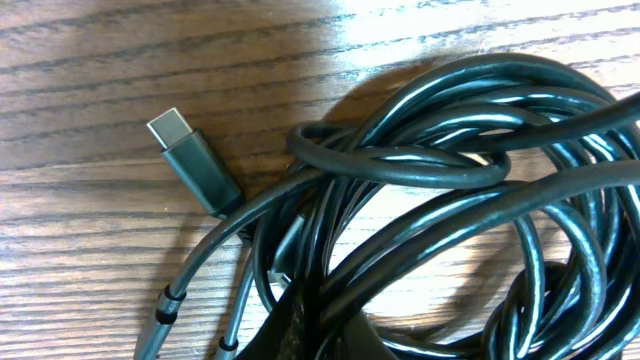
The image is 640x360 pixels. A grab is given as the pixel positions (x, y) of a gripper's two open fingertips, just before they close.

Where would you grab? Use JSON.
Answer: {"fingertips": [[152, 191], [258, 128]]}

